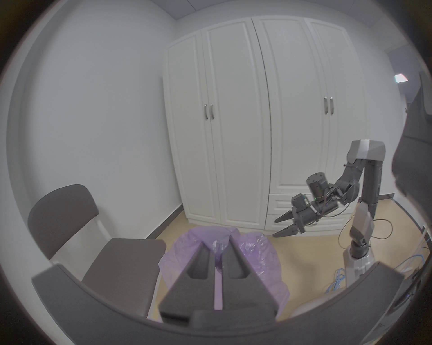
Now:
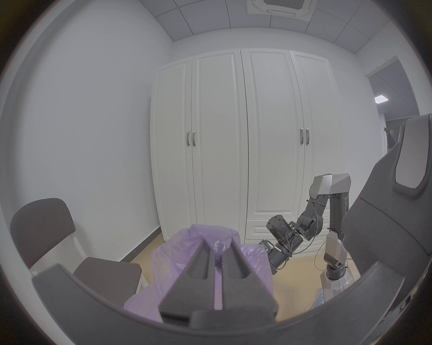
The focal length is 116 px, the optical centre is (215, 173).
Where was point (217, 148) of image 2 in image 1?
[237, 119]
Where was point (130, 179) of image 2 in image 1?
[150, 159]
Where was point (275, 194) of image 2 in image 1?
[299, 167]
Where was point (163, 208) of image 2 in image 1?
[184, 186]
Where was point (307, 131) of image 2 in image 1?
[331, 100]
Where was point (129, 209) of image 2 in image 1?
[152, 188]
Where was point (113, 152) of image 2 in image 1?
[131, 134]
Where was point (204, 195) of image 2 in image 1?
[225, 169]
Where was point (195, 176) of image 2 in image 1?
[216, 150]
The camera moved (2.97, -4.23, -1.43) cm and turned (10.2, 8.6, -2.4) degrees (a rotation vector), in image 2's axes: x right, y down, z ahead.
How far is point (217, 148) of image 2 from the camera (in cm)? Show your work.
In image 1: (237, 119)
Lens distortion: small
Corrected for the turn = (237, 119) rotated by (-10.2, -8.6, 2.4) degrees = (220, 144)
Disparity in y = 144 − 148 = -4 px, too small to triangulate
Depth ≈ 79.3 cm
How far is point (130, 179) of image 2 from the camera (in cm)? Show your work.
In image 1: (150, 159)
Lens distortion: too large to triangulate
Depth ≈ 91.4 cm
